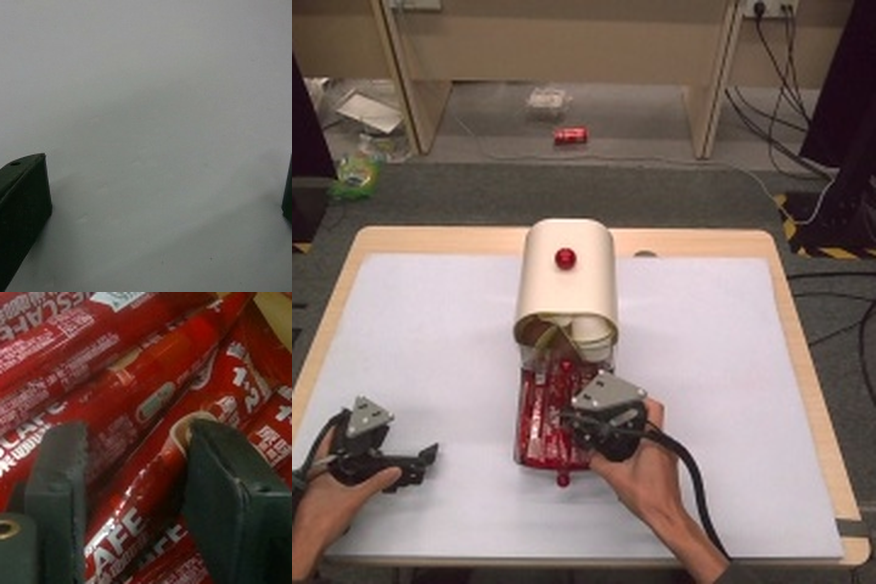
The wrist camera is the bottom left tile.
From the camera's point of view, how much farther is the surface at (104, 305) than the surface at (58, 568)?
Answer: Around 55 mm
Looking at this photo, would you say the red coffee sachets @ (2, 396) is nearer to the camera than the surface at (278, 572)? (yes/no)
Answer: No
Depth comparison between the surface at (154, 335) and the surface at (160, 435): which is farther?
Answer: The surface at (154, 335)
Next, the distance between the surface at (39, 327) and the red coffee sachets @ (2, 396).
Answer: Around 24 mm
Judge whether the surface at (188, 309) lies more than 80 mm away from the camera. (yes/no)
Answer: Yes
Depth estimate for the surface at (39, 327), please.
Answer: Around 121 mm
